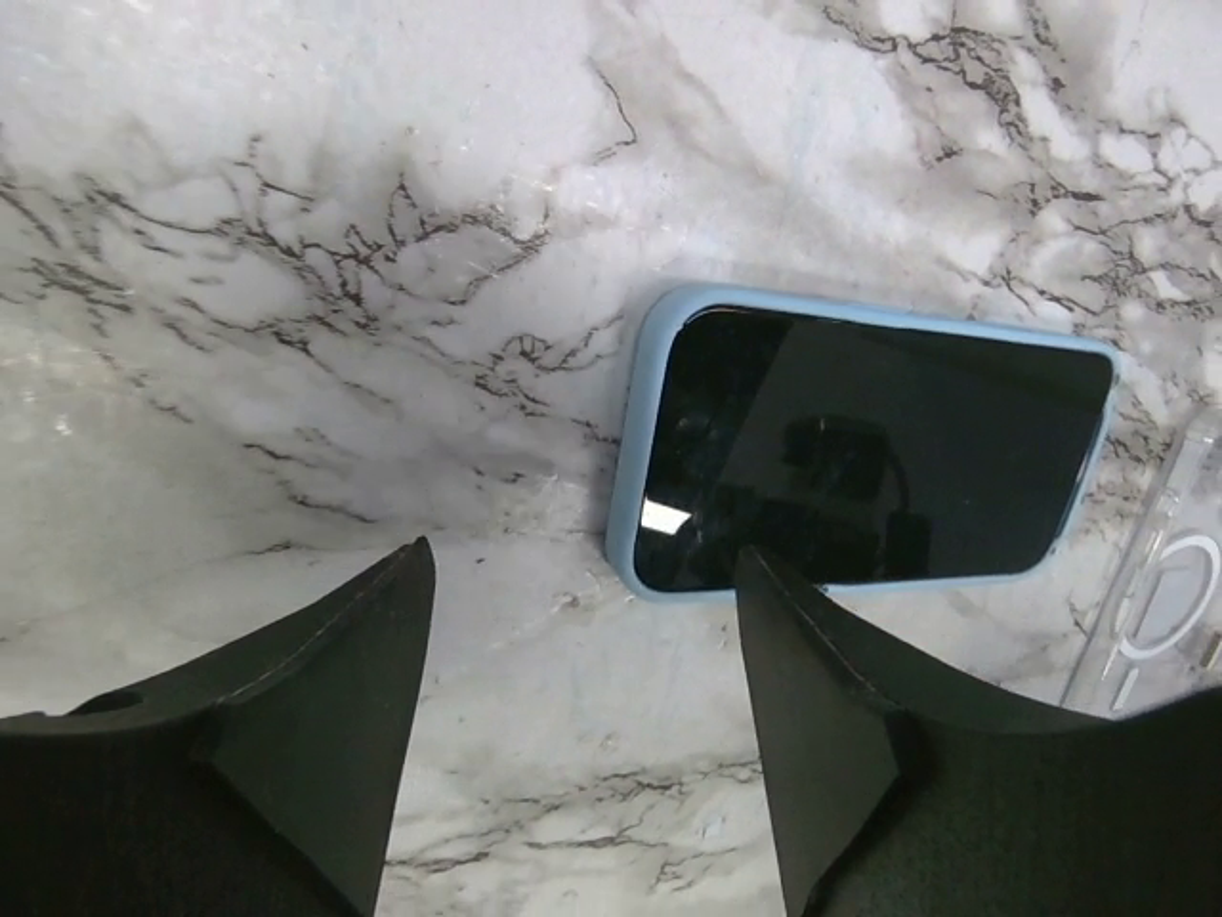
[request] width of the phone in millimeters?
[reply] 74
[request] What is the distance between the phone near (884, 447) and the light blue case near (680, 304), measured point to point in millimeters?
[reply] 70
